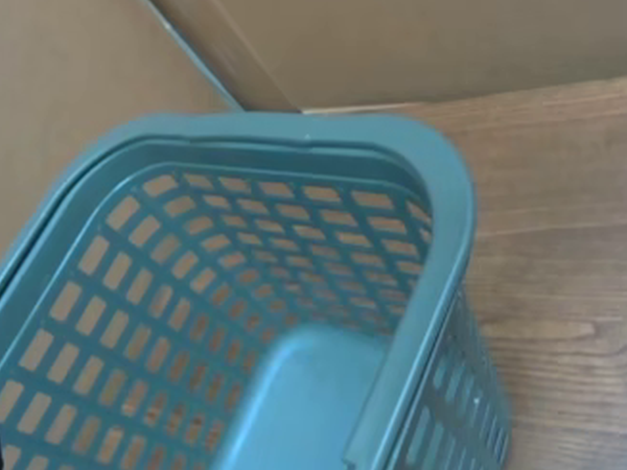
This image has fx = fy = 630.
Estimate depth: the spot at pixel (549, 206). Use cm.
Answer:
55.3 cm
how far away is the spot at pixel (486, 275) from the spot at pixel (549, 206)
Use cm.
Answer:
8.5 cm
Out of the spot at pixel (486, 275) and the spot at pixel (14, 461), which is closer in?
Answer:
The spot at pixel (14, 461)
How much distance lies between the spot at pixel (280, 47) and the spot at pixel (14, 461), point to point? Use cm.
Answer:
52.9 cm
